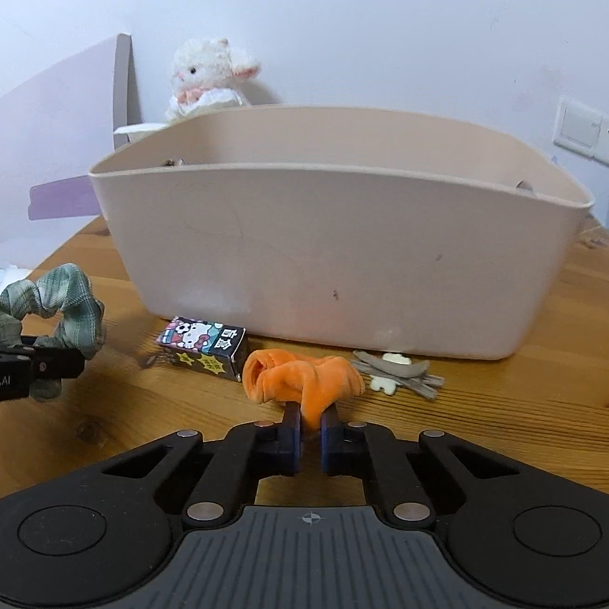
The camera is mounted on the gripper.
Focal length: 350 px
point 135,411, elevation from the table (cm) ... 0.0
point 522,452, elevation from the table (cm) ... 0.0
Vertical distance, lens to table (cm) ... 16.4
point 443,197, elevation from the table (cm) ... 11.5
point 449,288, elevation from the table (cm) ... 6.9
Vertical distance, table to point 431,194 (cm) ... 11.6
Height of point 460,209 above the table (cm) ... 11.1
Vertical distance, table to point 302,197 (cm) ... 10.9
